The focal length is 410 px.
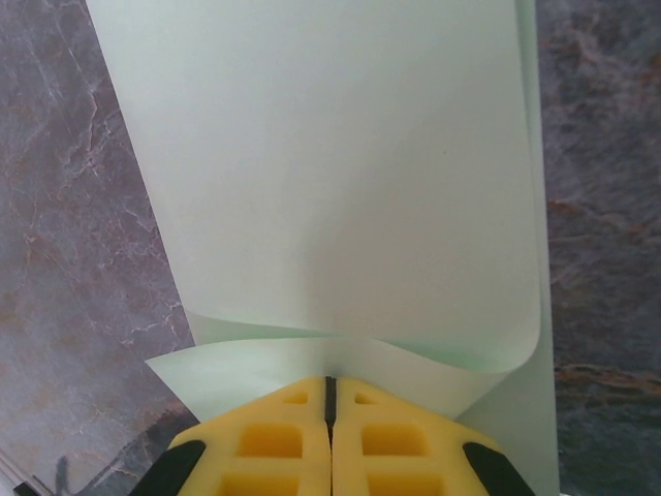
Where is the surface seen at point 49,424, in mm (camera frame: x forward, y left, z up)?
(274, 196, -123)

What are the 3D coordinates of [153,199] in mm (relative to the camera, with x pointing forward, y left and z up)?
(112, 50, 12)

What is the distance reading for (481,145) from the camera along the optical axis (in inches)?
2.31

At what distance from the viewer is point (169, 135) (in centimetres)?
9.8

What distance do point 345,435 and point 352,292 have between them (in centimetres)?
2.7

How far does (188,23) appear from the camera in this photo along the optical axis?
0.08 meters

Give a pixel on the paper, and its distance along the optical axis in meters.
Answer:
(341, 176), 0.074 meters

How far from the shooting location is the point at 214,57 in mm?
82

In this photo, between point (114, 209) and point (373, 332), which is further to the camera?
point (114, 209)

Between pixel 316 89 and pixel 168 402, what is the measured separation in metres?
0.13

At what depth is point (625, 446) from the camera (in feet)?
0.20

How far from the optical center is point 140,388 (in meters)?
0.16

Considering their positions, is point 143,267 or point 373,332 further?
point 143,267

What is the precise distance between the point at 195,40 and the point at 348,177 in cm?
4.5

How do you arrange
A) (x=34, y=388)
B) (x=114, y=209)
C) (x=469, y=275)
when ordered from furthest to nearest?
(x=34, y=388) > (x=114, y=209) > (x=469, y=275)

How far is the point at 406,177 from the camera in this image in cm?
6.7

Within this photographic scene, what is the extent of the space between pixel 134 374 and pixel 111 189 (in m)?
0.08

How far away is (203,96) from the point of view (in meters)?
0.09
